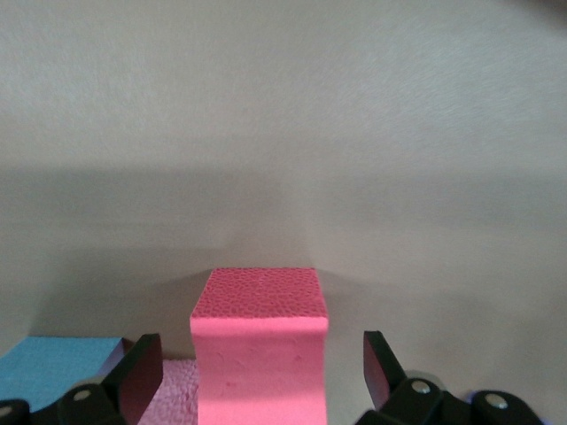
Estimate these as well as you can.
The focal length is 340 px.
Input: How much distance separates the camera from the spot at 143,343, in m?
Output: 0.137 meters
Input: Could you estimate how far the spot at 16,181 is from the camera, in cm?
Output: 18.8 centimeters
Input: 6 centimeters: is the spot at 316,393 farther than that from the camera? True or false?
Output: True
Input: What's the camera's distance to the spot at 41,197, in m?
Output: 0.190 meters
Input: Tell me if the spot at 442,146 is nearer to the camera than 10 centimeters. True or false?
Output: False
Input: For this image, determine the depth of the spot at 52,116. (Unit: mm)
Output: 182 millimeters
